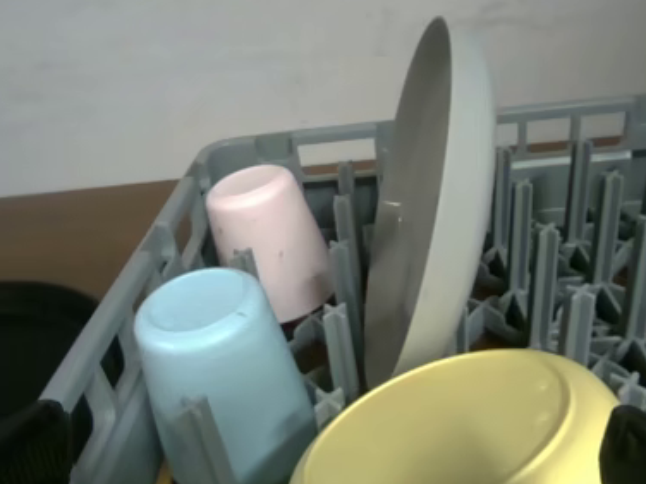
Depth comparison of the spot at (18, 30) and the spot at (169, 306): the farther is the spot at (18, 30).
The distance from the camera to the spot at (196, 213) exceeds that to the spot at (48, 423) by 29.3 centimeters.
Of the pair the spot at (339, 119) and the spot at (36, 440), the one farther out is the spot at (339, 119).
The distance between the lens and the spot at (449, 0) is 52.1 centimeters.
